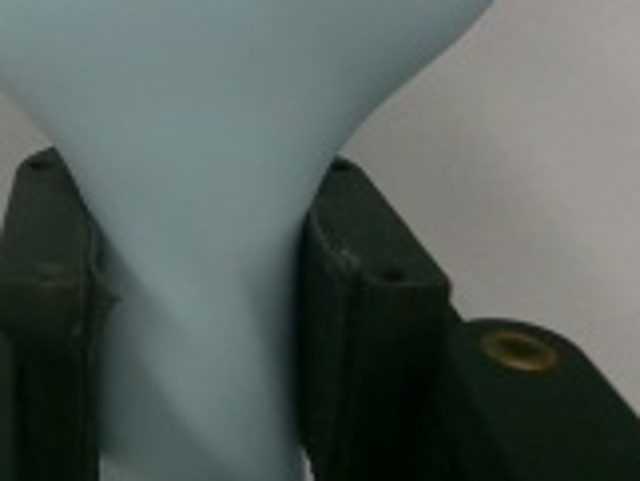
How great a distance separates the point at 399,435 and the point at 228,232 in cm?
2.2

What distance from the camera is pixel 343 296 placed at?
0.245 feet

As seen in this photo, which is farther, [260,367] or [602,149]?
[602,149]

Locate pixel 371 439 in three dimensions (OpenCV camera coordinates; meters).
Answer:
(0.004, 0.017, 0.078)

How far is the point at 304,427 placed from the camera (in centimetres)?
8.6

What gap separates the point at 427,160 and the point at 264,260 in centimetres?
9.3

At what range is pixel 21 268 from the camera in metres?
0.069

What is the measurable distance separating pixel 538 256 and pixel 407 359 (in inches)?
3.88

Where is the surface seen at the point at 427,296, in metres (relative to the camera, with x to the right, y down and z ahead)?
(0.008, 0.004, 0.074)

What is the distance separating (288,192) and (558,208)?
105 millimetres

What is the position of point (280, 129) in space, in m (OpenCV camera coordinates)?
(-0.003, -0.009, 0.072)

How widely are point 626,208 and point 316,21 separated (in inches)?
4.74

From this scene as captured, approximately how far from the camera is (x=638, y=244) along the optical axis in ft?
0.570

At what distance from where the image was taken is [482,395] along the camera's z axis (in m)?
0.069

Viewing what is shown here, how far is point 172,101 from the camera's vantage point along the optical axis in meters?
0.067

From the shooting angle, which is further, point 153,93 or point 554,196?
point 554,196

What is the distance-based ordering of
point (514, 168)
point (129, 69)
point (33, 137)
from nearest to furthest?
point (129, 69), point (33, 137), point (514, 168)

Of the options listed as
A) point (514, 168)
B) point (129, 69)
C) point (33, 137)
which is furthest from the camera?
point (514, 168)

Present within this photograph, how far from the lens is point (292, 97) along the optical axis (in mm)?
70

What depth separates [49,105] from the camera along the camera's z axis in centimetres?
6.8

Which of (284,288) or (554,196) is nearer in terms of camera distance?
(284,288)

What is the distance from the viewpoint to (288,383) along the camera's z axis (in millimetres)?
85
